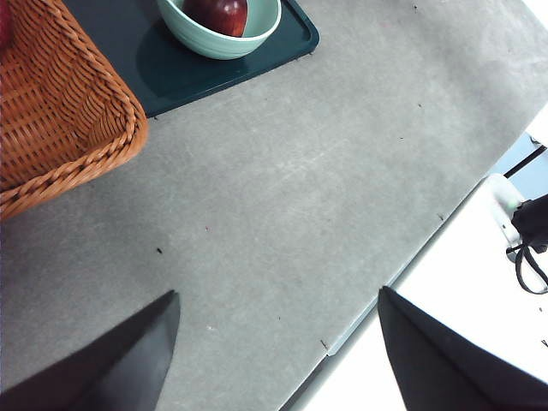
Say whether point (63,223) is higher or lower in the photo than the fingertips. higher
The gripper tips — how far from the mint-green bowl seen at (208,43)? 29.0 centimetres
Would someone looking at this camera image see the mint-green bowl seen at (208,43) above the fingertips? yes
